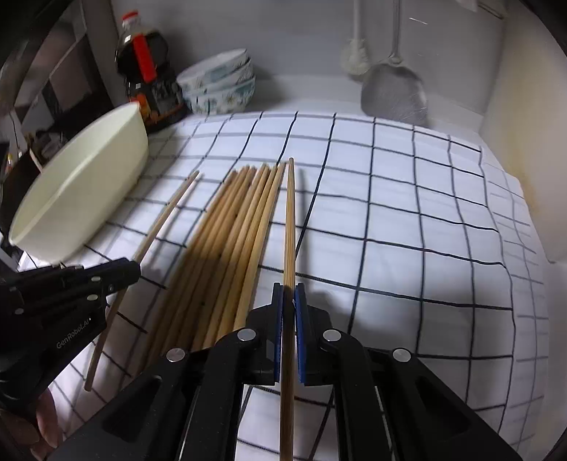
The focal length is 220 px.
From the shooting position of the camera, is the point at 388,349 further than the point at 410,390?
Yes

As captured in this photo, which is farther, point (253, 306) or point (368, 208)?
point (368, 208)

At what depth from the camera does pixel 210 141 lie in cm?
26.2

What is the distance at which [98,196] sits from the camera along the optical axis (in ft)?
0.58

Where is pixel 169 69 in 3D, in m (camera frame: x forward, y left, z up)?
(0.281, 0.202, 0.287)

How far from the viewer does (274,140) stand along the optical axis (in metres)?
0.24

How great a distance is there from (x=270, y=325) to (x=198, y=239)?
0.12 m

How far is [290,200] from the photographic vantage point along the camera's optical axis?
0.548 feet

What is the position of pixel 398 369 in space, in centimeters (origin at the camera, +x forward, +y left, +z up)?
(5.4, -3.6, -4.4)

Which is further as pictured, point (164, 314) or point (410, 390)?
point (164, 314)

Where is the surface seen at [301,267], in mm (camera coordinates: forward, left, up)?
(153, -12, -25)

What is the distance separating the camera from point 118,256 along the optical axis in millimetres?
176

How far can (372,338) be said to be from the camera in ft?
0.39

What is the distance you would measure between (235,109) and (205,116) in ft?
0.15

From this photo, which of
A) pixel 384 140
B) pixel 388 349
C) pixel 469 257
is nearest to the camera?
pixel 388 349

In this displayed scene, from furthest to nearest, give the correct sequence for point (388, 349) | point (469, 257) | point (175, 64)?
1. point (175, 64)
2. point (469, 257)
3. point (388, 349)

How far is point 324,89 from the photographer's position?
0.32 metres

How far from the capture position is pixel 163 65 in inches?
10.61

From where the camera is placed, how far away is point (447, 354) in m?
0.10

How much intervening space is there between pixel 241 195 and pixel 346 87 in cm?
27.0

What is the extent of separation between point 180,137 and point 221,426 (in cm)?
33.6

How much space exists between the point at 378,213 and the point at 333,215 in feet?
0.12

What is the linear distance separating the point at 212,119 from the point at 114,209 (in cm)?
18.0
